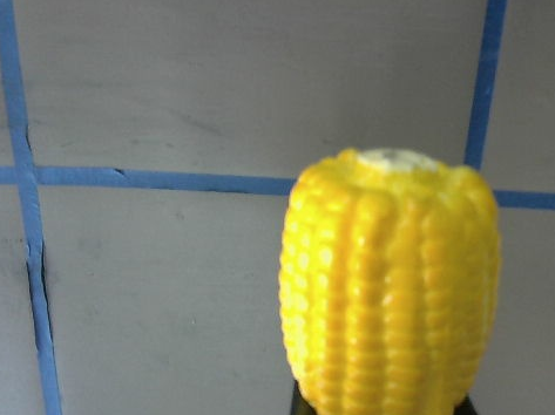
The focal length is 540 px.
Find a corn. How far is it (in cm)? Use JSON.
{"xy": [392, 242], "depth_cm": 10.7}
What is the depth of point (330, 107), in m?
0.28
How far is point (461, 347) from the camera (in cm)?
11.7
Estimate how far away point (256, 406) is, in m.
0.34
